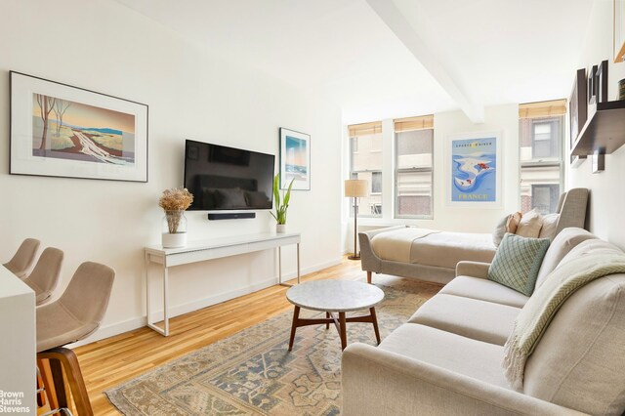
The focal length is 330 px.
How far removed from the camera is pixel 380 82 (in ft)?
13.8

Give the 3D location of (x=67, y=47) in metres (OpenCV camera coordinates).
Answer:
(-1.74, -1.14, 2.35)

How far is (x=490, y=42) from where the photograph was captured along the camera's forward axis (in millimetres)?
3111

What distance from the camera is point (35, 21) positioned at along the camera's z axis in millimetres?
2205

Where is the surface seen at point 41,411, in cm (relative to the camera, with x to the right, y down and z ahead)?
(-131, 98, 159)

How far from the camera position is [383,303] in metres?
3.36

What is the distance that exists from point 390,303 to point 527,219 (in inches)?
59.8

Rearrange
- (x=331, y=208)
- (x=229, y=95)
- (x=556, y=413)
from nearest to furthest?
(x=556, y=413)
(x=229, y=95)
(x=331, y=208)

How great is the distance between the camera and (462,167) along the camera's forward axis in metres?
5.48

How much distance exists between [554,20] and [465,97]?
1320 millimetres

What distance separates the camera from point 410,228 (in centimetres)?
476

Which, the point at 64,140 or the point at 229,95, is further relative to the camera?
the point at 229,95

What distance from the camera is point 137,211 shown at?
9.05 ft

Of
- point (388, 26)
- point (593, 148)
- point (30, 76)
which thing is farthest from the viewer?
point (388, 26)

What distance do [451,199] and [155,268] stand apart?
464cm

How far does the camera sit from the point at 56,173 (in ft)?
7.50

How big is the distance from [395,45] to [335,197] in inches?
101

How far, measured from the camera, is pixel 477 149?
211 inches

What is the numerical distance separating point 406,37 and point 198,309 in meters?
3.03

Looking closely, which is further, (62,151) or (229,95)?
(229,95)

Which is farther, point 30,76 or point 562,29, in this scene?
point 562,29

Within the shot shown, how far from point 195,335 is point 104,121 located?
1808 millimetres

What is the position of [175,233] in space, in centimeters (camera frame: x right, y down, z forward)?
(-115, 22, 278)
